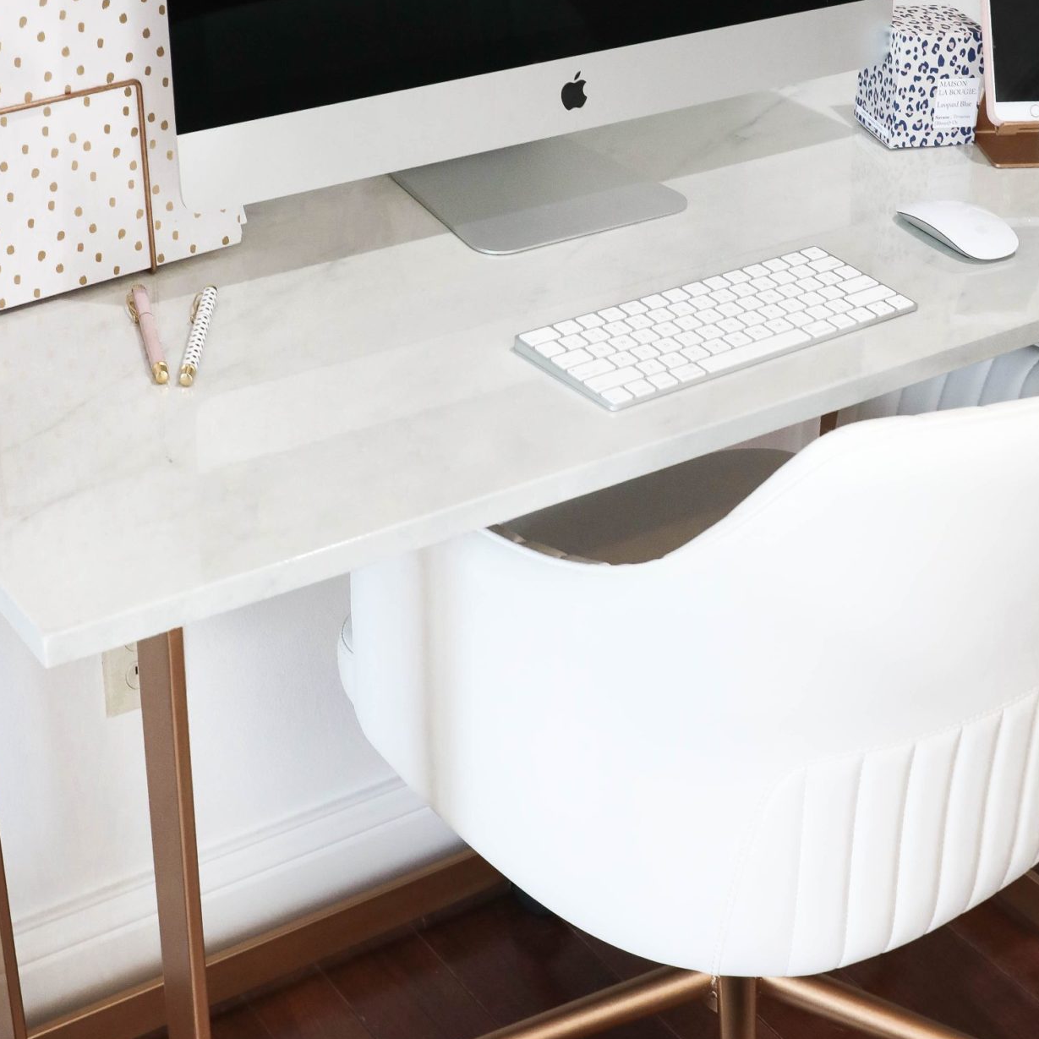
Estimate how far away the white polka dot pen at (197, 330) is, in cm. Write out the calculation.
Opposite edges: (209, 285), (182, 387)
Real size across the view ≈ 7.6 cm
Size in pixels = √((209 − 182)² + (387 − 285)²) = 106 px
Focal length ≈ 1970 px
Depth = focal length × real size / size in pixels = 1970 × 7.6 / 106 = 141.2 cm
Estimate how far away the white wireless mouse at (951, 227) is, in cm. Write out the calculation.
Opposite edges: (916, 202), (1011, 256)
Real size across the view ≈ 8.8 cm
Size in pixels = √((1011 − 916)² + (256 − 202)²) = 109 px
Depth = focal length × real size / size in pixels = 1970 × 8.8 / 109 = 159.0 cm
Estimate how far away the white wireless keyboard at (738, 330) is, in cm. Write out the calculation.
Opposite edges: (513, 345), (913, 303)
Real size across the view ≈ 29.2 cm
Size in pixels = √((913 − 513)² + (345 − 303)²) = 402 px
Depth = focal length × real size / size in pixels = 1970 × 29.2 / 402 = 143.1 cm
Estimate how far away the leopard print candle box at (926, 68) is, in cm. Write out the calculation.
Opposite edges: (918, 5), (918, 148)
Real size across the view ≈ 12.8 cm
Size in pixels = 148 − 5 = 143 px
Depth = focal length × real size / size in pixels = 1970 × 12.8 / 143 = 176.3 cm
